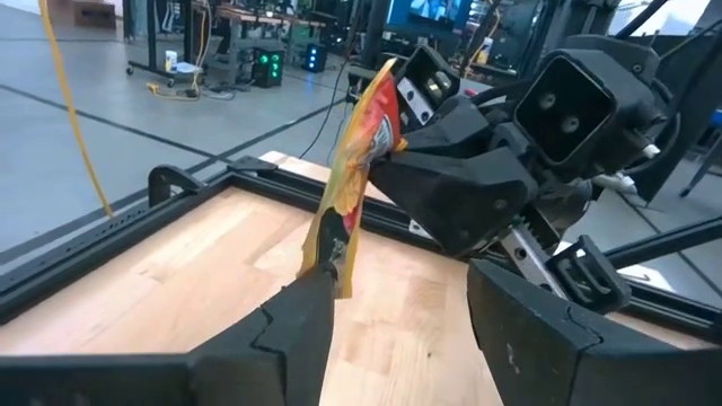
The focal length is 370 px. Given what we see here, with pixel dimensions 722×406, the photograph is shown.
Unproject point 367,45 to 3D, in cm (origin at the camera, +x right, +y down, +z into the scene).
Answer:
(0.9, -44.3, 100.1)

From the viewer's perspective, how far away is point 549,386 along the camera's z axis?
6.5cm

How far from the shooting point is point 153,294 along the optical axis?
342 mm

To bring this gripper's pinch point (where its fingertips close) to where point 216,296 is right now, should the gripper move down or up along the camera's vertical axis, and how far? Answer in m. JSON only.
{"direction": "down", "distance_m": 0.069}

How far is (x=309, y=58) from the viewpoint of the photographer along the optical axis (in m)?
5.516

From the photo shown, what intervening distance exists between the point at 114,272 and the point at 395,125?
34.7 centimetres

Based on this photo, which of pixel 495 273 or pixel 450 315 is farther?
pixel 450 315

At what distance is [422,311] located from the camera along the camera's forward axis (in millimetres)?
405

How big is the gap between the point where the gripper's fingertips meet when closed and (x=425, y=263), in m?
0.393

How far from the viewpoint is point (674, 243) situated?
1.446ft

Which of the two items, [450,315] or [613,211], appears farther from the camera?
[613,211]

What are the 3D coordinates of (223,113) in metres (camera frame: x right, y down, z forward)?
(-1.350, -0.900, 3.509)

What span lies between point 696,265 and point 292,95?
14.469 ft

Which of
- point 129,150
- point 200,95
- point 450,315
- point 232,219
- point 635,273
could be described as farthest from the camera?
point 200,95

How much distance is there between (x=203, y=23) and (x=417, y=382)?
4.671 meters

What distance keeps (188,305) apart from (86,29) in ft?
20.137

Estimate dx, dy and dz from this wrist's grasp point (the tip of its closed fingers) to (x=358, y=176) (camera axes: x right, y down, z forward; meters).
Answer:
(-0.012, -0.029, 0.009)

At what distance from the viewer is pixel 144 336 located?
301 mm

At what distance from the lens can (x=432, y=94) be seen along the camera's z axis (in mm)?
238

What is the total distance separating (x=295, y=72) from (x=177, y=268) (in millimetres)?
5760

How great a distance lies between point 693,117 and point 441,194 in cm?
428.7

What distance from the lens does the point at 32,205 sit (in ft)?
5.615

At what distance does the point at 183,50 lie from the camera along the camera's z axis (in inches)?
161.20

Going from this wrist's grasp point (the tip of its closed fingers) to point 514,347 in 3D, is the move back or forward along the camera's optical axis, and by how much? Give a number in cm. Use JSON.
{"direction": "back", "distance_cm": 3.2}

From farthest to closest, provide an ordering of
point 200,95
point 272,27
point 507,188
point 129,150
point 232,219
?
point 272,27
point 200,95
point 129,150
point 232,219
point 507,188

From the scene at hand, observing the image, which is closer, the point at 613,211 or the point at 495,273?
the point at 495,273

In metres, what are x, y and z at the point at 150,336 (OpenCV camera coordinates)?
(-0.178, 0.108, 0.302)
